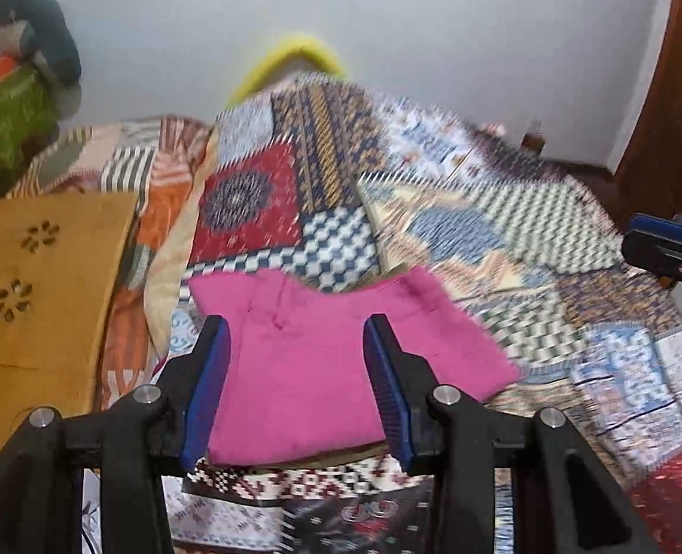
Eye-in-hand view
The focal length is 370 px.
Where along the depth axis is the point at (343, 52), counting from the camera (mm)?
1217
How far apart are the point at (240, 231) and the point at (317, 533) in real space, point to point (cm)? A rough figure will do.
37
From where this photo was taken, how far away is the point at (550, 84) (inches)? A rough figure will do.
57
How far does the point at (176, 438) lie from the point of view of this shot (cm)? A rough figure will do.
7
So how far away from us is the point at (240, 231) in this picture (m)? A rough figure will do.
0.47
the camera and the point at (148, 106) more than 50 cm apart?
yep
